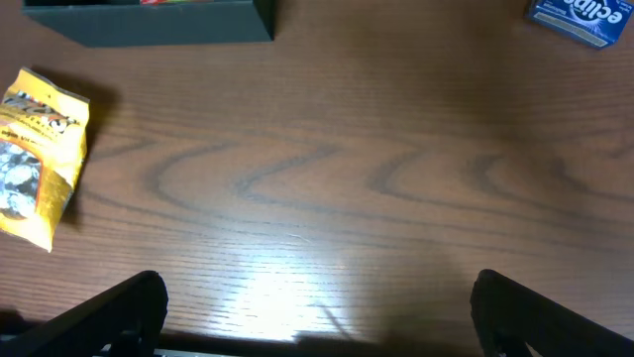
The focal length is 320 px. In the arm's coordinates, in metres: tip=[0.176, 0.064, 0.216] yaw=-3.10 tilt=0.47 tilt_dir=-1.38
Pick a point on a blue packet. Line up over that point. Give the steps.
Blue packet: pixel (590, 20)
Going straight down, the gripper lands at: (332, 220)
Offset right in the picture ≈ 0.231 m
Offset up in the picture ≈ 0.182 m
Picture right, in the arm's axes = (cos(yaw), sin(yaw)) = (cos(-3.10), sin(-3.10)) = (-0.999, -0.042)
Picture up, in the arm's axes = (-sin(yaw), cos(yaw)) = (0.042, -0.999)
Move = offset right × picture right + offset up × picture up = 0.231 × (-0.999, -0.042) + 0.182 × (0.042, -0.999) = (-0.223, -0.192) m
Target = tip + move = (0.176, 0.064) + (-0.223, -0.192) = (-0.047, -0.128) m
Distance to move = √((-0.223)² + (-0.192)²) = 0.294 m
Lined up before moving (within 0.02 m)? 0.294 ≥ 0.02, so no
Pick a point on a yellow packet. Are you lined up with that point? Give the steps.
Yellow packet: pixel (43, 110)
Going straight down, the gripper lands at: (332, 220)
Offset right in the picture ≈ -0.281 m
Offset up in the picture ≈ 0.108 m
Picture right, in the arm's axes = (cos(yaw), sin(yaw)) = (cos(-3.10), sin(-3.10)) = (-0.999, -0.042)
Picture up, in the arm's axes = (-sin(yaw), cos(yaw)) = (0.042, -0.999)
Move = offset right × picture right + offset up × picture up = -0.281 × (-0.999, -0.042) + 0.108 × (0.042, -0.999) = (0.285, -0.096) m
Target = tip + move = (0.176, 0.064) + (0.285, -0.096) = (0.461, -0.032) m
Distance to move = √(0.285² + (-0.096)²) = 0.301 m
Lined up (within 0.02 m)? 0.301 ≥ 0.02, so no
